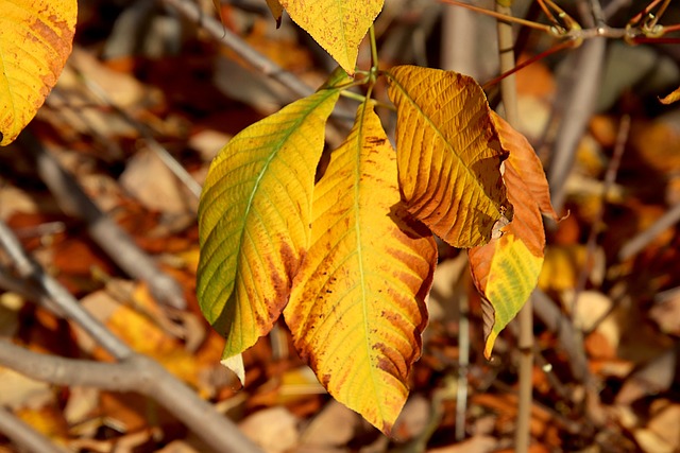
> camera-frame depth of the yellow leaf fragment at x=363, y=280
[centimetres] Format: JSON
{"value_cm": 50.7}
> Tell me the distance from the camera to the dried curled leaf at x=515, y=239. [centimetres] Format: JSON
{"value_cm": 51.9}
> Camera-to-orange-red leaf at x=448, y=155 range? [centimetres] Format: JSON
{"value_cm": 47.7}
